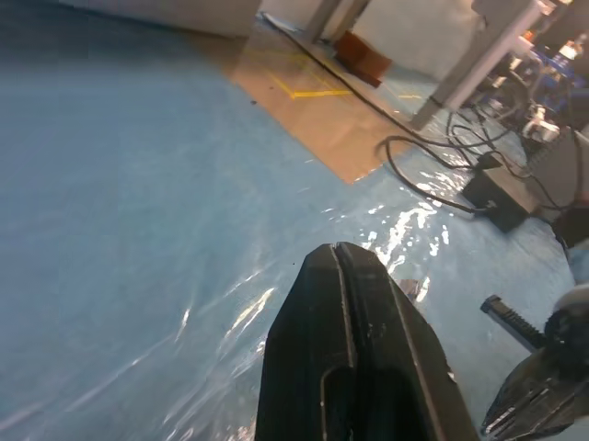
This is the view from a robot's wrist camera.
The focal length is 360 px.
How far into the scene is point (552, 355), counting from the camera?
I'd say 195 mm.
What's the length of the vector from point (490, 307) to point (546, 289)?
Around 328 mm, point to point.
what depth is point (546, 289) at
480 mm from the camera.
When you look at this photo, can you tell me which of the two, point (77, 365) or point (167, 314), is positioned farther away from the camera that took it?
I think point (167, 314).
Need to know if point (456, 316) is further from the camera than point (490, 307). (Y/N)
Y
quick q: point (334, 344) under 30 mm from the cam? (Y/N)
N
